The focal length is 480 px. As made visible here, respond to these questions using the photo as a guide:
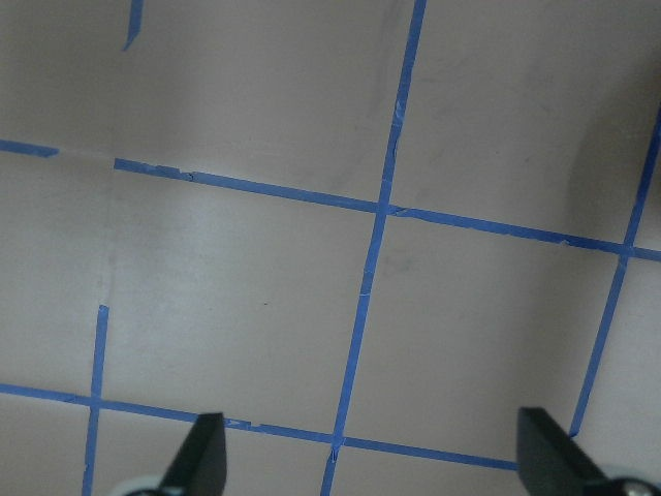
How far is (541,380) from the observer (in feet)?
1.559

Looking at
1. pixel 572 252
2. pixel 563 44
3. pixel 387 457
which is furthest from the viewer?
pixel 387 457

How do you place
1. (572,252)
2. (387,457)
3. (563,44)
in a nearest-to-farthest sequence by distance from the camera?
(563,44) → (572,252) → (387,457)

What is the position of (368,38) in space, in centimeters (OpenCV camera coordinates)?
(3.1, -18.2, 41.8)

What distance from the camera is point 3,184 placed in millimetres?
438

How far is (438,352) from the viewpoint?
46.9cm

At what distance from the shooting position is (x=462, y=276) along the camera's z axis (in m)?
0.456

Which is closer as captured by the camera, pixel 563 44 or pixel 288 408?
pixel 563 44

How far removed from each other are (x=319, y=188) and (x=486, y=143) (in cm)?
15.7

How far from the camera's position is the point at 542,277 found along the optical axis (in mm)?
456

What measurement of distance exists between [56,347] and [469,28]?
485 mm

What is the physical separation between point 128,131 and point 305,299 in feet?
0.724

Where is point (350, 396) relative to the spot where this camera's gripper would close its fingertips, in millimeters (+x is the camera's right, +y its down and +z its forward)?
(6, 89, 316)

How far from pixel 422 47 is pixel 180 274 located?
30.1 centimetres

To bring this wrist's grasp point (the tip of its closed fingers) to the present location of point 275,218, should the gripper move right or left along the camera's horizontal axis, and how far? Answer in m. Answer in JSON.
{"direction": "left", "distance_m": 0.065}

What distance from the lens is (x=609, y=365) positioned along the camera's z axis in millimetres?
473

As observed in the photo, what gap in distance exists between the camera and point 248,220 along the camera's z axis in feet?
1.459

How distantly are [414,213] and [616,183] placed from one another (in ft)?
0.614

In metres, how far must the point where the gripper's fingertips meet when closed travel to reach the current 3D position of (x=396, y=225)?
0.301

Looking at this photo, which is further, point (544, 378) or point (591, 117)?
point (544, 378)

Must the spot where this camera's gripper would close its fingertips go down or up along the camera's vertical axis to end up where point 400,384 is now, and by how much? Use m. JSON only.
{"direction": "down", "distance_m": 0.077}

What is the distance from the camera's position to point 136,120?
1.406 feet

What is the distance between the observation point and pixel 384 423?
1.580 feet

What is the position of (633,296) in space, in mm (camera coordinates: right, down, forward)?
(289, 46, 461)

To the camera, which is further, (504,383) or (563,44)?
(504,383)

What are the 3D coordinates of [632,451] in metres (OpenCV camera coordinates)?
(0.308, 0.209, 0.490)

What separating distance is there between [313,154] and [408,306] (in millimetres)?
169
